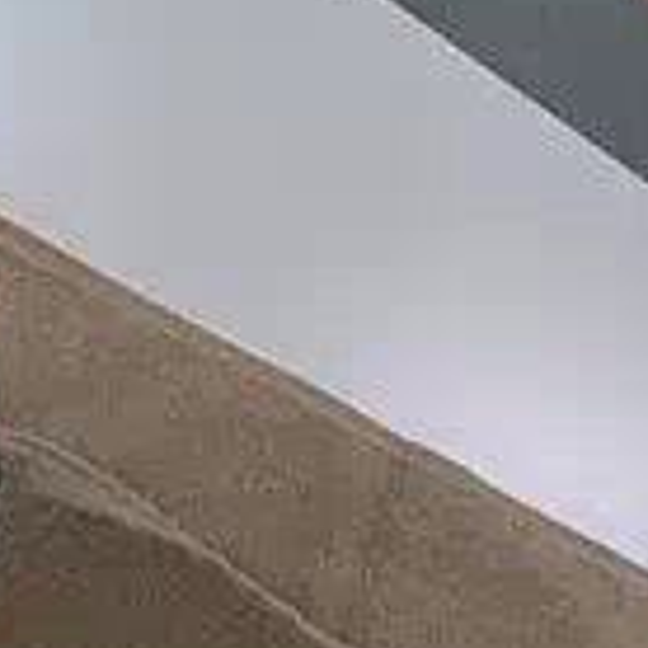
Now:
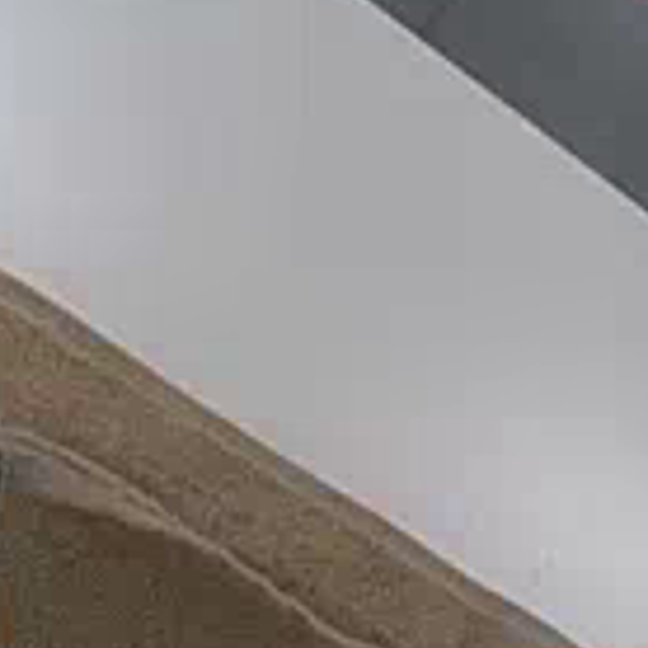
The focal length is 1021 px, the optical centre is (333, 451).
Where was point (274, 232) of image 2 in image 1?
[199, 144]
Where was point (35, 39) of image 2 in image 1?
out of view
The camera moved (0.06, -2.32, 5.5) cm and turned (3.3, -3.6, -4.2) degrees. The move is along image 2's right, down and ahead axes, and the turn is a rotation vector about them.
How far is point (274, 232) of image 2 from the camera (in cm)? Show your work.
Same point in image 1: (199, 144)
Lens distortion: small
With the camera's turn undone = (199, 144) rotated by (-3.3, 3.6, 4.2) degrees = (286, 202)
Shift in y = 202 - 232 = -30 px
Pixels from centre = 202 - 451 = -249 px
Depth = (focal length * move down - pixels from centre * move ahead) / shift = (1021 * (-2.32) - (-249) * 5.5) / (-30) = (-2368.72 - (-1369.5)) / (-30) = -999.22 / (-30) = 33.3 cm
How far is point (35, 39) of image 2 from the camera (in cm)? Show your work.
Same point in image 1: out of view, so can't triangulate
Estimated depth ≈ 32.1 cm
